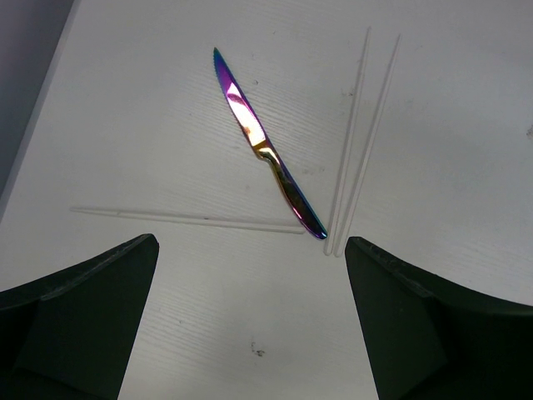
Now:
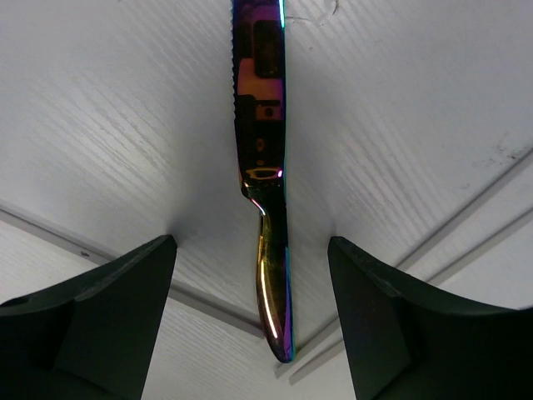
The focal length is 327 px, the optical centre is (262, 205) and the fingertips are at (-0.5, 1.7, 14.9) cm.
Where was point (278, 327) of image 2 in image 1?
[304, 214]
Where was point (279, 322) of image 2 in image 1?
[304, 211]
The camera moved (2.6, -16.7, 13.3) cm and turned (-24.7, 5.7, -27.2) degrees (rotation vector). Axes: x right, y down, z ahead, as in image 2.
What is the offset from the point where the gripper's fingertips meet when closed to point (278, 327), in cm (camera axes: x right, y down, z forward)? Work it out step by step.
Same point in image 1: (304, 214)
Lens distortion: small
Corrected for the turn = (304, 214) rotated by (24.7, -5.7, 27.2) degrees = (299, 84)
Shift in y = 84 - 327 = -243 px
Pixels from centre = 84 - 205 = -121 px
Depth = (focal length × move down - pixels from centre × move ahead) / shift = (327 × (-16.7) - (-121) × 13.3) / (-243) = (-5460.9 - (-1609.3)) / (-243) = -3851.6 / (-243) = 15.9 cm
Right of the camera = (x - centre x) × depth / focal length = (278 - 262) × 15.9 / 327 = 0.8 cm
Down from the camera = (y - centre y) × depth / focal length = (327 - 205) × 15.9 / 327 = 5.9 cm
Offset = (right, down, depth) - fingertips = (0.8, 5.9, 15.9) - (-0.5, 1.7, 14.9) = (1.3, 4.2, 1.0) cm
Between the fingers? no
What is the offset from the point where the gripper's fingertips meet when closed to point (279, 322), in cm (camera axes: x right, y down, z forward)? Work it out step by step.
Same point in image 1: (304, 211)
Lens distortion: small
Corrected for the turn = (304, 211) rotated by (24.7, -5.7, 27.2) degrees = (301, 81)
Shift in y = 81 - 322 = -241 px
Pixels from centre = 81 - 205 = -124 px
Depth = (focal length × move down - pixels from centre × move ahead) / shift = (327 × (-16.7) - (-124) × 13.3) / (-241) = (-5460.9 - (-1649.2)) / (-241) = -3811.7 / (-241) = 15.8 cm
Right of the camera = (x - centre x) × depth / focal length = (279 - 262) × 15.8 / 327 = 0.8 cm
Down from the camera = (y - centre y) × depth / focal length = (322 - 205) × 15.8 / 327 = 5.7 cm
Offset = (right, down, depth) - fingertips = (0.8, 5.7, 15.8) - (-0.5, 1.7, 14.9) = (1.3, 4.0, 0.9) cm
Between the fingers? no
